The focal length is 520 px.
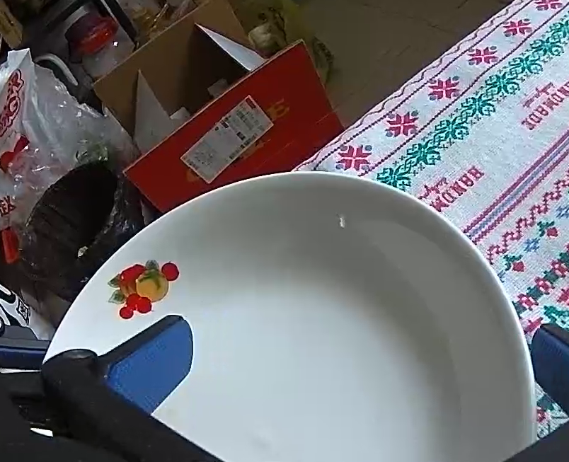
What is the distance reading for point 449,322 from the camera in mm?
138

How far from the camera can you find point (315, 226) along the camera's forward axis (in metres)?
0.178

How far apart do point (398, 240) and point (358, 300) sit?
0.079 ft

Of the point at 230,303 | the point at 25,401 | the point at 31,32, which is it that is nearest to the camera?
the point at 25,401

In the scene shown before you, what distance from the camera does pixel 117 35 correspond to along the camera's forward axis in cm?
124.7

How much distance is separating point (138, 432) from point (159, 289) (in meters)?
0.132

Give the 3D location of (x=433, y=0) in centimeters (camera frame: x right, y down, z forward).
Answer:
(37.4, -60.0, 123.6)

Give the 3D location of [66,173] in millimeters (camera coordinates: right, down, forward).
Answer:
(-413, -102, 931)

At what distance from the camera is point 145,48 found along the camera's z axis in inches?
35.58

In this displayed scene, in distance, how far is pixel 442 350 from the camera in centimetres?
13.8

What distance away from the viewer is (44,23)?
1.184 meters

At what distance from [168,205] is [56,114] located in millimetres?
460

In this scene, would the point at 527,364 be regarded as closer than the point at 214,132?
Yes

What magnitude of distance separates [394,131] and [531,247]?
89mm

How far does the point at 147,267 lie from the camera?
7.85 inches

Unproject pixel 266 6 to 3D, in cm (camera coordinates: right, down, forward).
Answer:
(-5.1, -49.7, 110.3)

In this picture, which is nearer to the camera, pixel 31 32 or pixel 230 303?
pixel 230 303

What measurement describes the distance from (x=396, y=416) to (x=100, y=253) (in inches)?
27.92

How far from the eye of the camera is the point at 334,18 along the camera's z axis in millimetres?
1370

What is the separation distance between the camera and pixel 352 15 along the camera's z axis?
134.2cm

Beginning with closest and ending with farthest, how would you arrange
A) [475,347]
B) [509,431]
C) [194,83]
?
[509,431] < [475,347] < [194,83]

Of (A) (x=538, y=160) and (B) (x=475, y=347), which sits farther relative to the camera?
(A) (x=538, y=160)
